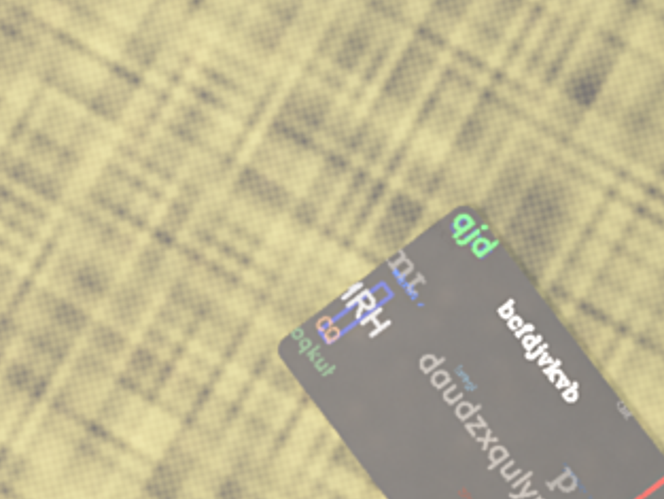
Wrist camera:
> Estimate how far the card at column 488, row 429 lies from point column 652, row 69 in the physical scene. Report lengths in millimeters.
88 millimetres
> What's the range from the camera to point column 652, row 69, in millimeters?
281 millimetres
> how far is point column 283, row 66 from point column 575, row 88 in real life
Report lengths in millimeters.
65 millimetres
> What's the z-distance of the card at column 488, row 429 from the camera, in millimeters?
273 millimetres
